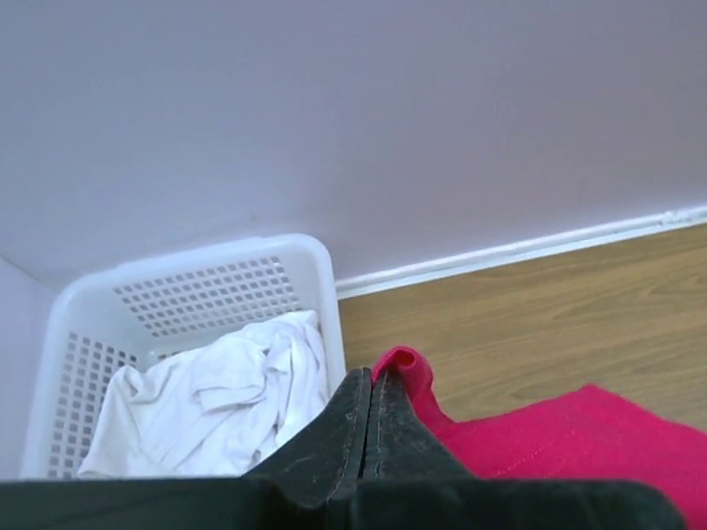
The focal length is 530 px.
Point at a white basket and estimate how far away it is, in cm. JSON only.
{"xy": [141, 312], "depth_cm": 52.5}
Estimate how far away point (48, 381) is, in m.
0.449
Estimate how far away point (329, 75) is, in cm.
34.5
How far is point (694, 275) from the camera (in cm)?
52.6
